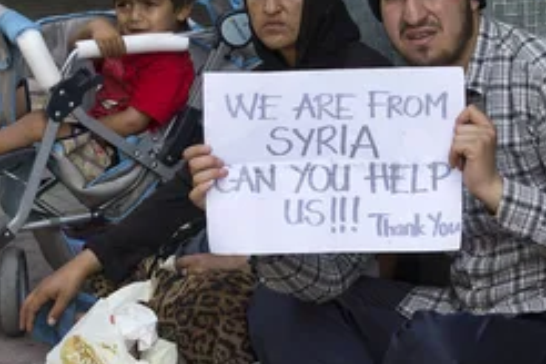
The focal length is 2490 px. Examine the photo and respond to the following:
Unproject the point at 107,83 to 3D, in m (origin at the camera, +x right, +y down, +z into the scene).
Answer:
(-0.49, -0.29, 7.33)

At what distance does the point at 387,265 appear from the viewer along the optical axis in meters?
6.31

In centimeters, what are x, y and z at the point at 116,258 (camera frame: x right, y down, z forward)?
(-43, 21, 681)

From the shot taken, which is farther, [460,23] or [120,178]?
[120,178]

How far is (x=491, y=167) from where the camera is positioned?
5677 millimetres

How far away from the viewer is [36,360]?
695 cm

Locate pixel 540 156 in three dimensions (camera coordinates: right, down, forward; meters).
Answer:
(0.64, -0.06, 5.90)

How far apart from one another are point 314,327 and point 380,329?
164mm

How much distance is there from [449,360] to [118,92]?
1.97 m

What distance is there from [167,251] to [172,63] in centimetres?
58

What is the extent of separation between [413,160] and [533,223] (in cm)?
31

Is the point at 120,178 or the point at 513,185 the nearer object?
the point at 513,185

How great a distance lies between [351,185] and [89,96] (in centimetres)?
167

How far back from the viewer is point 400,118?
18.9 ft

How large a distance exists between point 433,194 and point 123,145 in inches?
59.3

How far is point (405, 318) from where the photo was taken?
20.1ft

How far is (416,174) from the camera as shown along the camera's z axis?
5.75m

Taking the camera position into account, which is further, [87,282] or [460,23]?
[87,282]

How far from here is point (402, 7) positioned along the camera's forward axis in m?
5.91

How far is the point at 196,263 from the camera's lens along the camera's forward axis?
21.8 ft

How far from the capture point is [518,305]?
19.3ft
